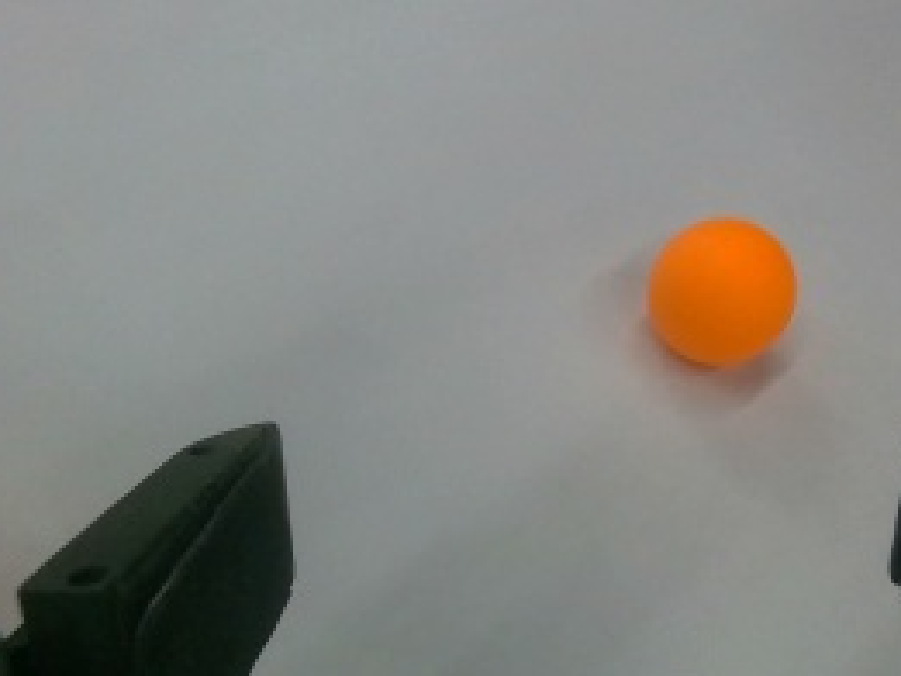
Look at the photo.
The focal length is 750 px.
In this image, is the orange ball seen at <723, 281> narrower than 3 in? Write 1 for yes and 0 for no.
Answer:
1
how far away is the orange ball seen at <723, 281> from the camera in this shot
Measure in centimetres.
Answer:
19.1 cm
